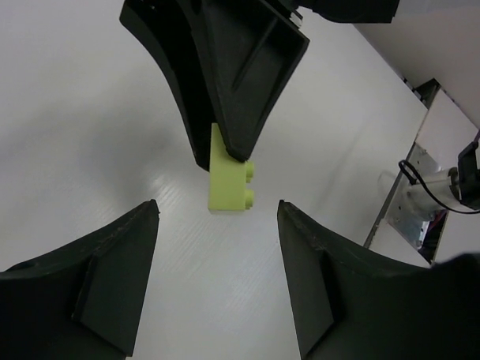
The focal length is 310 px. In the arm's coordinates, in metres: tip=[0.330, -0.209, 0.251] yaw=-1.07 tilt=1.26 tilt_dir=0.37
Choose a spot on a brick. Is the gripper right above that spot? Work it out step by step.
Brick: pixel (229, 174)
Where the gripper would land: (210, 213)
Error right in the picture ≈ 0.008 m
Error up in the picture ≈ 0.019 m
Picture right, in the arm's axes = (cos(yaw), sin(yaw)) = (cos(-1.07), sin(-1.07)) = (0.480, -0.877)
Picture up, in the arm's axes = (-sin(yaw), cos(yaw)) = (0.877, 0.480)
Move = error right × picture right + error up × picture up = 0.008 × (0.480, -0.877) + 0.019 × (0.877, 0.480) = (0.021, 0.002) m
Target = tip + move = (0.330, -0.209) + (0.021, 0.002) = (0.351, -0.207) m
Distance to move = √(0.021² + 0.002²) = 0.021 m
Lined up (within 0.02 m)? 0.021 ≥ 0.02, so no
